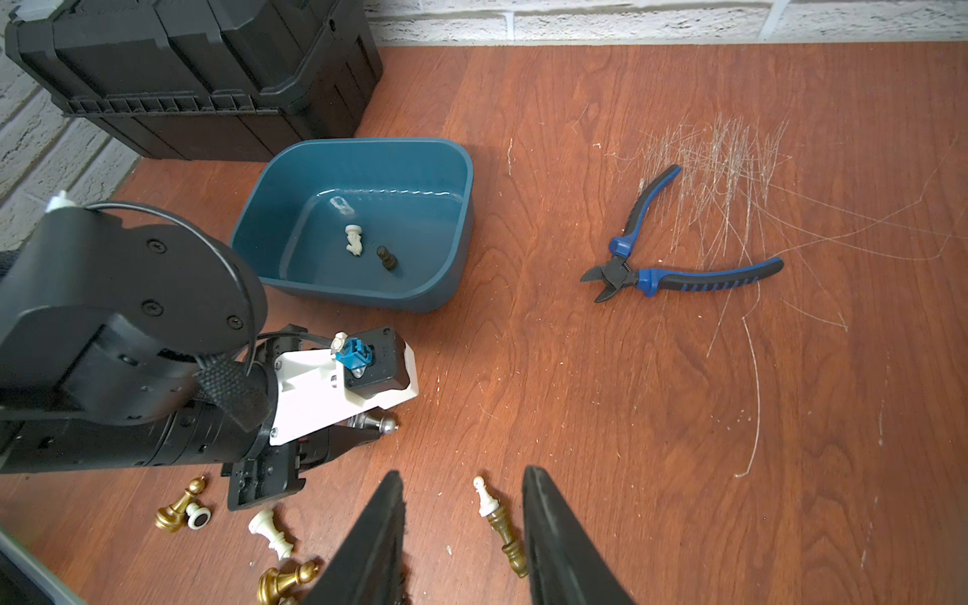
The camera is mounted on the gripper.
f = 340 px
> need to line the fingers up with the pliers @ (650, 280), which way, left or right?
Right.
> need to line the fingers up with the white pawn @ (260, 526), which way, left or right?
Left.
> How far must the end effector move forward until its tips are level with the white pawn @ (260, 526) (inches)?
4 in.
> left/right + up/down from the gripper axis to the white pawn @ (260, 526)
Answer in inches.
Left by 7 in, down by 8 in.
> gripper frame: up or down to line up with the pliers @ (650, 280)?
Down.
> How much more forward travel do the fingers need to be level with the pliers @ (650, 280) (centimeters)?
20 cm.
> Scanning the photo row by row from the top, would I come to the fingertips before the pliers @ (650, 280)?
No.
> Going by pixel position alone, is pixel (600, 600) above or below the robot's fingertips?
Below.
